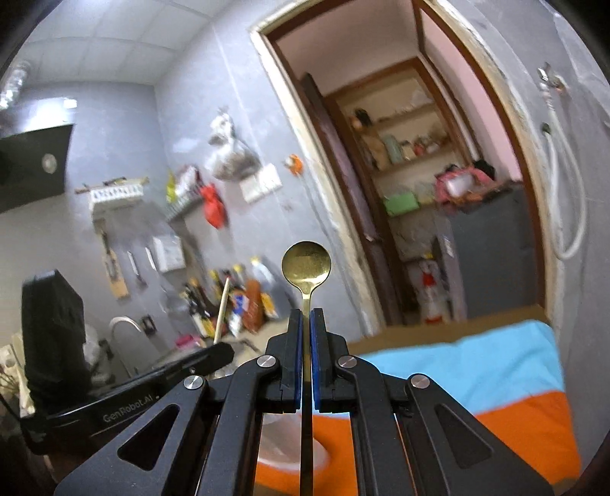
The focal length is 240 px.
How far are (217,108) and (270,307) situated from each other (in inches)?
34.48

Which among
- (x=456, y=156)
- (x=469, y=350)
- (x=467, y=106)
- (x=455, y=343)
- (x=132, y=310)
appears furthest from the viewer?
(x=456, y=156)

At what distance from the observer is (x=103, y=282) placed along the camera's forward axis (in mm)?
686

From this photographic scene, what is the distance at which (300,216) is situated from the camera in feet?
2.63

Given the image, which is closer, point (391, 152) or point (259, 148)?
point (259, 148)

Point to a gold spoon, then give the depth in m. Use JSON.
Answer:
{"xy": [306, 263], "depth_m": 0.142}

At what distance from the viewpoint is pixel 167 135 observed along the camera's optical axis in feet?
3.41

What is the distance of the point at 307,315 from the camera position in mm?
127

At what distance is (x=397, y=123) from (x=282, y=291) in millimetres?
1740

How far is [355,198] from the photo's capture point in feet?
4.56

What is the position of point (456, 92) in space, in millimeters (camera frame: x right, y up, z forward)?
(1079, 1141, 1073)

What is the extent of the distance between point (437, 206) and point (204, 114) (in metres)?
1.65

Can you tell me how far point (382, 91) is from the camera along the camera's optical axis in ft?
5.33

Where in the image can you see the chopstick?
(222, 309)

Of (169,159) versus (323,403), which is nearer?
(323,403)

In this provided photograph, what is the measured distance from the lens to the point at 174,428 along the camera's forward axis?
0.145 feet

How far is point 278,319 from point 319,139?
669mm

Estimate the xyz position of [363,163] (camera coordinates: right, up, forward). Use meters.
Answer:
(0.498, 0.744, 1.767)

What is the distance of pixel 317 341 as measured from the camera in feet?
0.31
